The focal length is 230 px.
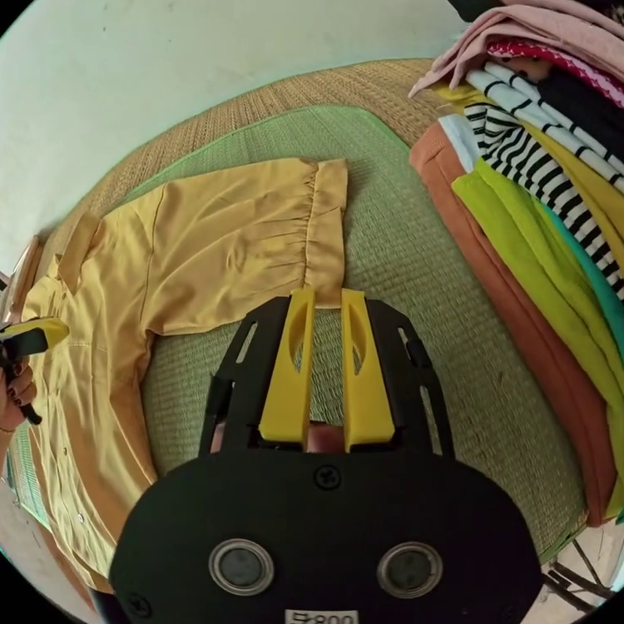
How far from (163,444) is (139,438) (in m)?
0.038

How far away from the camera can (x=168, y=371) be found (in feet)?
0.692

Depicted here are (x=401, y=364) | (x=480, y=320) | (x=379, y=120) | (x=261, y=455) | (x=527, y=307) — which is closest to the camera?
(x=261, y=455)

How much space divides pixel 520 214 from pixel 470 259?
6.5 cm

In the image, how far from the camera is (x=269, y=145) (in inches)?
12.25

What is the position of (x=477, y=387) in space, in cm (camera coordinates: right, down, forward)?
(12.7, 6.1, 14.8)

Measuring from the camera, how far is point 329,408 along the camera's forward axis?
176 mm

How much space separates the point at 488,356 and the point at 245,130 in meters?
0.513

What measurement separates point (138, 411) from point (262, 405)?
0.237 m

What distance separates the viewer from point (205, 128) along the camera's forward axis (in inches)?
16.43

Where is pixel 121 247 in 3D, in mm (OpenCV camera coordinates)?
(-314, -99, 301)

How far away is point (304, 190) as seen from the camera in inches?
9.69

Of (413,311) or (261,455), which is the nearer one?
(261,455)

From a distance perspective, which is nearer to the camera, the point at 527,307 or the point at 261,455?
the point at 261,455

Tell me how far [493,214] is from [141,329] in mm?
351

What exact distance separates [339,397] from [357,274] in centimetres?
10.5

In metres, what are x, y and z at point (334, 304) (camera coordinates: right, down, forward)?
(0.019, -0.006, 0.199)

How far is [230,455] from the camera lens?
2.01 inches

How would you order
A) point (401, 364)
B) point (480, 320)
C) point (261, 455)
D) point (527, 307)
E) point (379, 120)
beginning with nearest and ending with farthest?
point (261, 455) < point (401, 364) < point (527, 307) < point (480, 320) < point (379, 120)

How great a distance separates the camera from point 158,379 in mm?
211

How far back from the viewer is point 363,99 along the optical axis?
0.324 meters

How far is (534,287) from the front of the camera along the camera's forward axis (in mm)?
110
